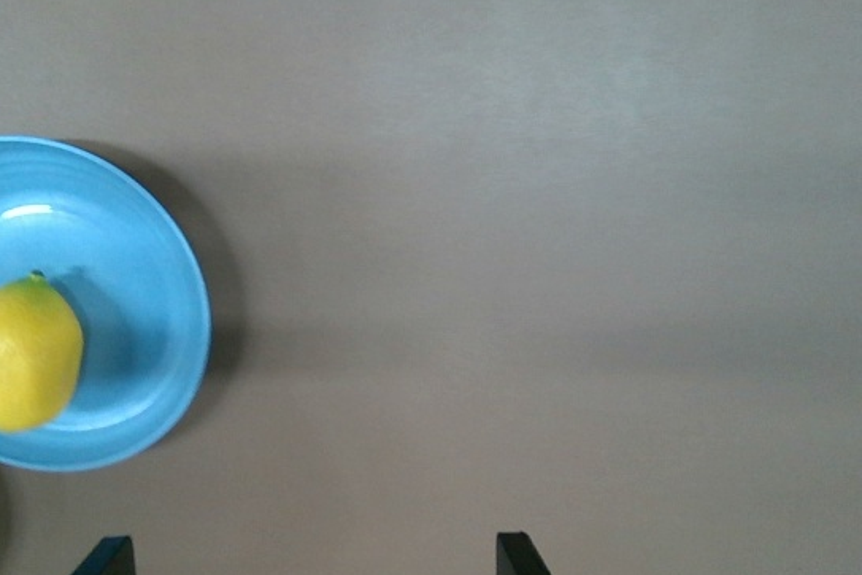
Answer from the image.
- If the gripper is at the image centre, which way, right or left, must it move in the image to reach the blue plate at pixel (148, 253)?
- left
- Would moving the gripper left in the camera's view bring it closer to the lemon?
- yes
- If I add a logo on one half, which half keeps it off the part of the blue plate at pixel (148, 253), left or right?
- right
